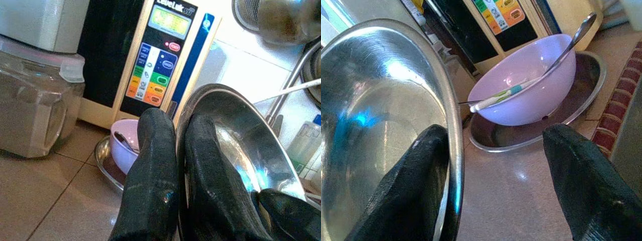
1. What depth would a depth sensor at the camera report for the spoon at [572, 42]? No need to be exact.
15 cm
2. Work out how far point [356, 93] is from the camera's viewpoint. No need to be exact.
16 cm
3. In three-dimensional space, how far apart are the spoon at [572, 42] and point [329, 228]? No need to be exact.
22 cm
4. How far away does the lilac bowl at [526, 90] sit from the point where this was shot? No need to be exact.
19 cm
5. How far off is point [541, 12] from whoever took this picture? No need to be exact.
26 cm
6. how far is the lilac bowl at [526, 90] from point [609, 97] in real life
No need to be exact.
10 cm
7. For this image, determine the depth of point [517, 35]. No need to be exact.
31 cm
